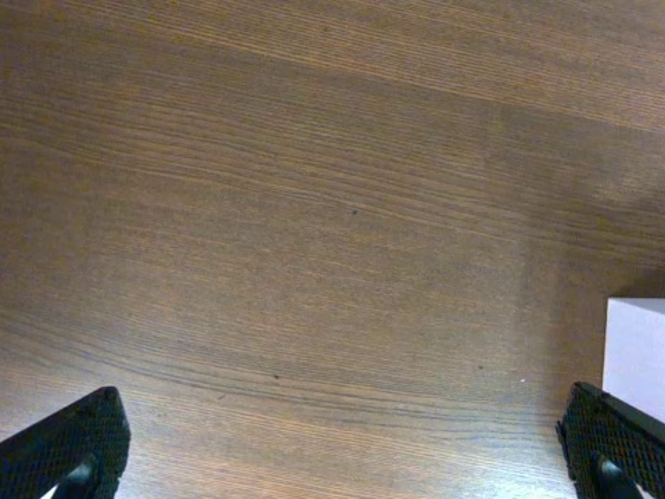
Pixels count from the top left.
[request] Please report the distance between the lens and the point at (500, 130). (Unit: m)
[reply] I'd estimate 0.347 m.
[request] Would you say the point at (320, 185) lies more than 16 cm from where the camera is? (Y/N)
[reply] Y
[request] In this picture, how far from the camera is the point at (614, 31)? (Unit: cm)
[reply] Its depth is about 34.0 cm.
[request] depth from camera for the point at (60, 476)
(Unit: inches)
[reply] It's about 3.0 in away.
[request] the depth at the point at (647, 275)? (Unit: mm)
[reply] Roughly 349 mm.
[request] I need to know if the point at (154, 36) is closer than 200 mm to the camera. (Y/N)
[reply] N
